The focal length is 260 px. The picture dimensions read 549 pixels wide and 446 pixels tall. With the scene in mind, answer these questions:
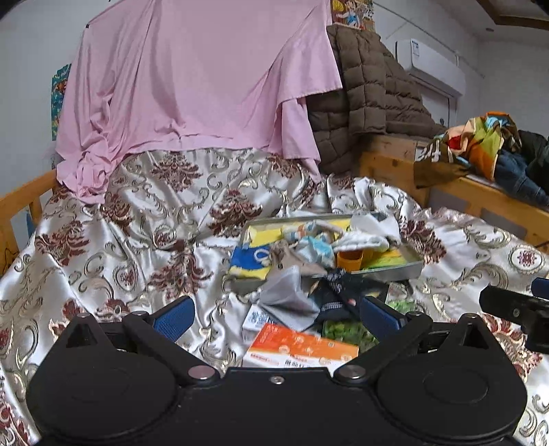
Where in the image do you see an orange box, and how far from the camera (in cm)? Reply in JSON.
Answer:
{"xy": [302, 348], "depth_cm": 28.1}

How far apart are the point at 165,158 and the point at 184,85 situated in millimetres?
420

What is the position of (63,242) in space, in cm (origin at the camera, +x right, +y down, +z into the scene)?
(-45.5, 1.3, 40.6)

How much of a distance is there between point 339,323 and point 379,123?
701 millimetres

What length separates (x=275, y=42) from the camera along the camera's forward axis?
983 mm

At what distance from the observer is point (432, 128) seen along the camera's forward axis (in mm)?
808

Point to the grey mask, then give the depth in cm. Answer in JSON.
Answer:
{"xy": [287, 295], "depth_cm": 34.2}

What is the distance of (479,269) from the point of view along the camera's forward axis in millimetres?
384

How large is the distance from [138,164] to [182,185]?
0.649 ft

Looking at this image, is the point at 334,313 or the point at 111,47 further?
the point at 111,47

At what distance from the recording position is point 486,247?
384mm

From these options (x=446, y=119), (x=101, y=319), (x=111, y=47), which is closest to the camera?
(x=101, y=319)

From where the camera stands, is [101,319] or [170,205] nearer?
[101,319]

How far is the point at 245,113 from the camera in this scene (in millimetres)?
1065

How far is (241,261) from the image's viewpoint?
501mm

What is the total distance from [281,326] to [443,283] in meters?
0.333

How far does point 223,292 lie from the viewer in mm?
435

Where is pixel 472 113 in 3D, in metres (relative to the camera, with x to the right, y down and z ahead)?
(2.011, -1.268, 1.838)

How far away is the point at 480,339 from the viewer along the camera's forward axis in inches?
2.58
